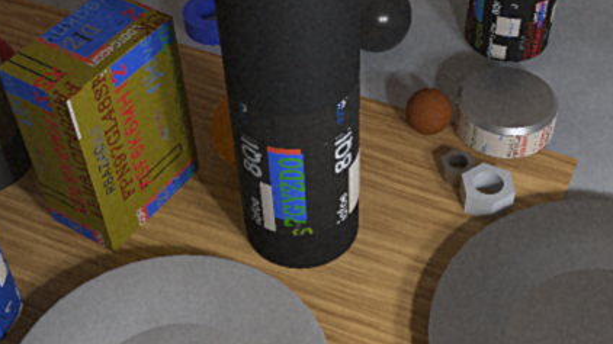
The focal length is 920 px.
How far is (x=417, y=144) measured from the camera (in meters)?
0.77

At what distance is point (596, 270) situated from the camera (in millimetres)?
668

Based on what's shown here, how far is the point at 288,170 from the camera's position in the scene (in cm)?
61.0

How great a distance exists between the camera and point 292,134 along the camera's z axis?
1.922 feet

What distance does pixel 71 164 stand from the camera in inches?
25.52

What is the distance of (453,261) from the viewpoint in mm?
658
